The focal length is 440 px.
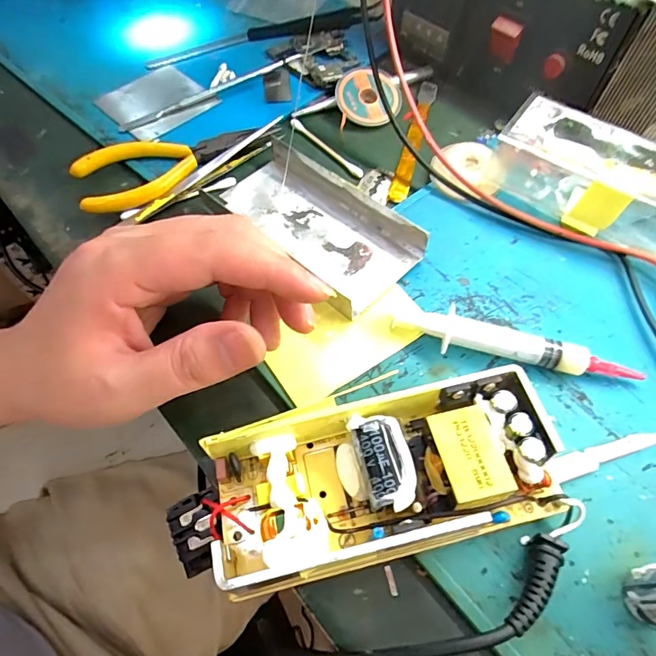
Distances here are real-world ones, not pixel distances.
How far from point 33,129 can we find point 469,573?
1.222 feet

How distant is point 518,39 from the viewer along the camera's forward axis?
0.263m

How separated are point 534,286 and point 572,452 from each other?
0.088 metres

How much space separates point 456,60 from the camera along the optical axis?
1.001 feet

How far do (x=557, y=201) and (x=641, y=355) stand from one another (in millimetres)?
97

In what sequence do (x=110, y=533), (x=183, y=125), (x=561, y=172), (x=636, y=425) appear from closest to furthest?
1. (x=636, y=425)
2. (x=561, y=172)
3. (x=183, y=125)
4. (x=110, y=533)

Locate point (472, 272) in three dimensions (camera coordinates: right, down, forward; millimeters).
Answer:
(79, -31, 242)

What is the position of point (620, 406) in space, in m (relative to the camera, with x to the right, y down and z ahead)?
(0.133, 0.036, 0.202)

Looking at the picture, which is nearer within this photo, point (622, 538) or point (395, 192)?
point (622, 538)

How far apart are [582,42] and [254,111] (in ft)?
0.690

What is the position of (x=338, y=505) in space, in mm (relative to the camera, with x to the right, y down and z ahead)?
(4, 72, 179)

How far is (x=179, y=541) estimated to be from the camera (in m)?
0.184

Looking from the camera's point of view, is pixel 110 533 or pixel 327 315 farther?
pixel 110 533

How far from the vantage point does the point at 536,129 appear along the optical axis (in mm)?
237

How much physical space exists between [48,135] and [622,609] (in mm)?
412

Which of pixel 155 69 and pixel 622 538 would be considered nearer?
pixel 622 538

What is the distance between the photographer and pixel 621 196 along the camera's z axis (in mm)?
219

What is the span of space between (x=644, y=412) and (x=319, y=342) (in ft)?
0.498

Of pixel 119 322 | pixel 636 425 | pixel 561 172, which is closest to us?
pixel 119 322

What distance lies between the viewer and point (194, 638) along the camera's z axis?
0.364 meters

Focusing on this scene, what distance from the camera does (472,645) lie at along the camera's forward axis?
0.148 meters

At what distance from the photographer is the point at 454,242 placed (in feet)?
0.825

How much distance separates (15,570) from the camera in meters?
0.326
